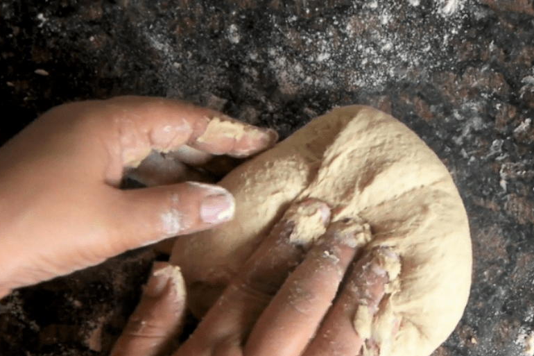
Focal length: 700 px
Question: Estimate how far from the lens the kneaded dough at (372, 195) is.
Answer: 382 mm

